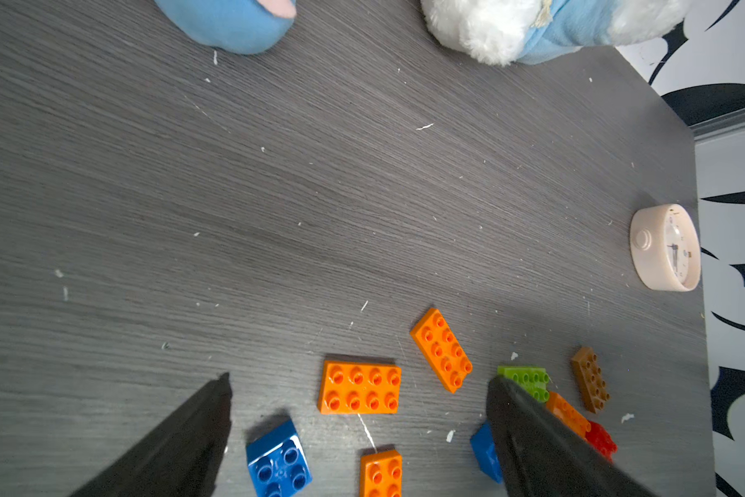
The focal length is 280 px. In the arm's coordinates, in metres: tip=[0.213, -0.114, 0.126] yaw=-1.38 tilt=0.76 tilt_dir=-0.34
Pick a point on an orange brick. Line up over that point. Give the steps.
Orange brick: at (359, 388)
Where the gripper would land: (283, 343)
Error right in the image ≈ 0.055 m
Error up in the image ≈ -0.032 m
Image right, in the arm's axes = (cos(yaw), sin(yaw)) = (cos(-1.38), sin(-1.38)) = (0.190, -0.982)
Image up, in the arm's axes = (-sin(yaw), cos(yaw)) = (0.982, 0.190)
Move = error right * image right + error up * image up = 0.055 * (0.190, -0.982) + (-0.032) * (0.982, 0.190) = (-0.021, -0.060) m
New position = tip + move = (0.213, -0.114) + (-0.021, -0.060) = (0.192, -0.174) m
Length of the move = sqrt((-0.021)^2 + (-0.060)^2) = 0.064 m
Lined up already (within 0.02 m)? 0.064 >= 0.02, so no
